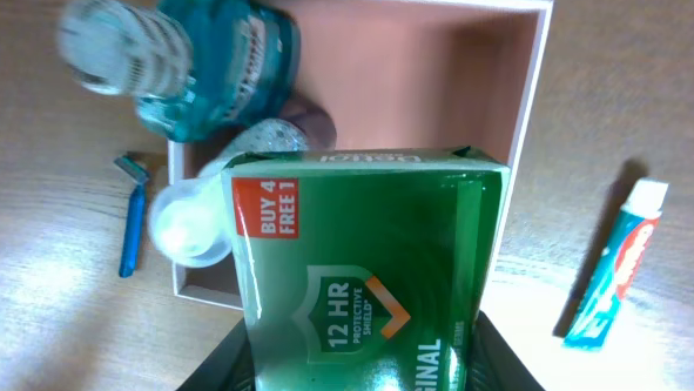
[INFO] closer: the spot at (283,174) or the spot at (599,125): spot at (283,174)
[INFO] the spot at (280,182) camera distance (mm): 63
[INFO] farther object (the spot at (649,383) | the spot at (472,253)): spot at (649,383)
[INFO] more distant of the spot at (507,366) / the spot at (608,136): spot at (608,136)
